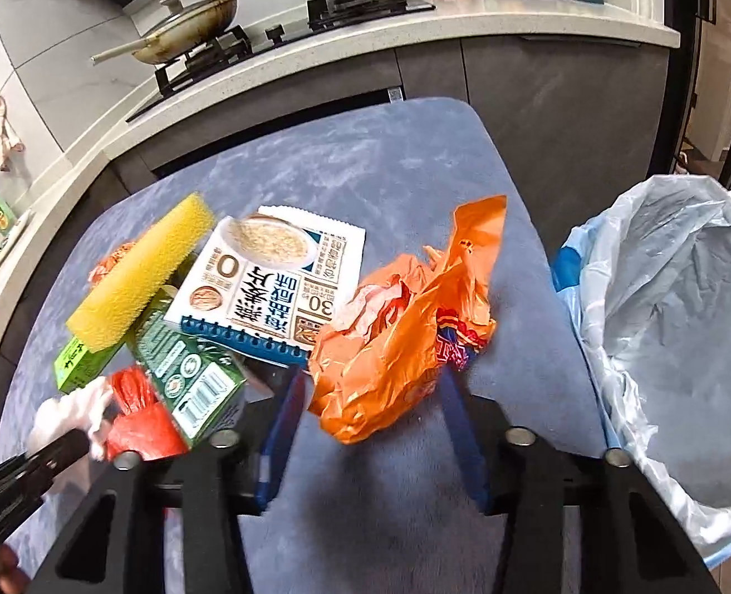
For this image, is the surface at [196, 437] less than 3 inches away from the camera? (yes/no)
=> No.
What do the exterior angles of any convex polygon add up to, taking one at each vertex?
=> They add up to 360 degrees.
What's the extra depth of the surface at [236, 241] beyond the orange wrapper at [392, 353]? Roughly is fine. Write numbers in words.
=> Three inches.
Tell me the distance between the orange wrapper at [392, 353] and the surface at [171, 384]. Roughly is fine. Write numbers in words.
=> Four inches.
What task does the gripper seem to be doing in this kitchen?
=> It seems to be clearing rubbish off the table and into a bin.
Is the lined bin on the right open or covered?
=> The lined bin is open.
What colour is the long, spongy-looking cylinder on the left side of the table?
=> Yellow
